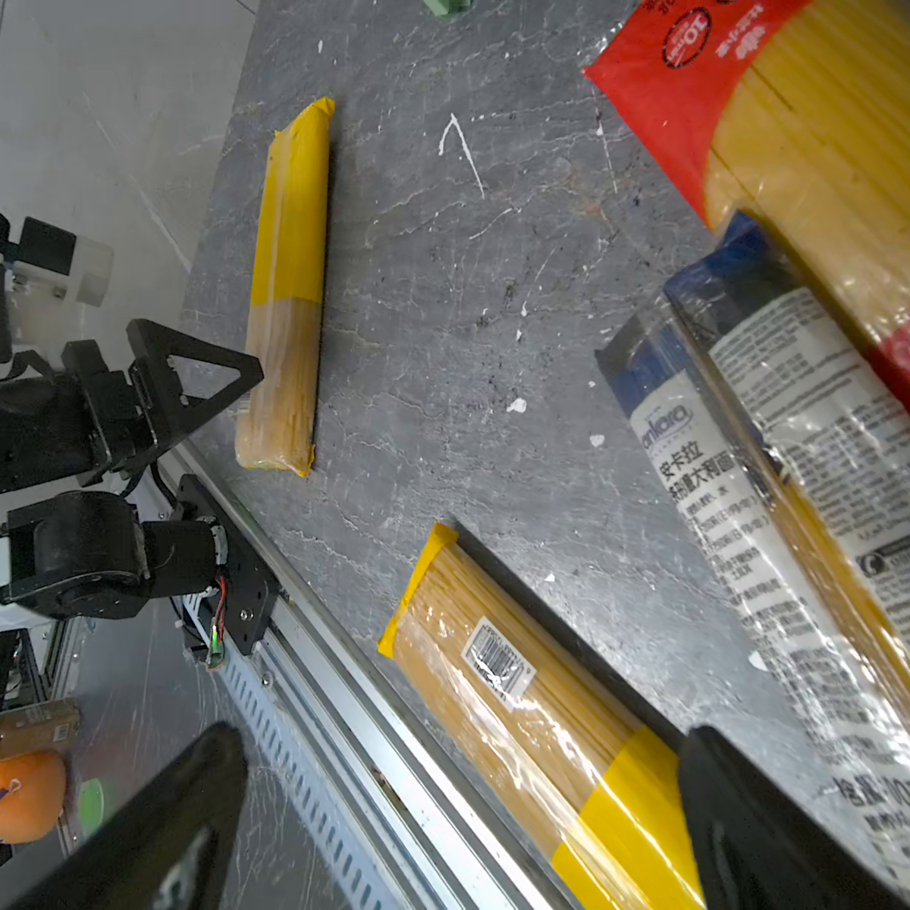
Q1. Estimate how much forward motion is left before the fingertips come level with the printed bag near x=871, y=590.
A1. 2.5 inches ahead.

Q2. Lateral offset direction of the printed bag near x=871, y=590 relative to the TCP: left or right?
A2. Pretty sure it's right.

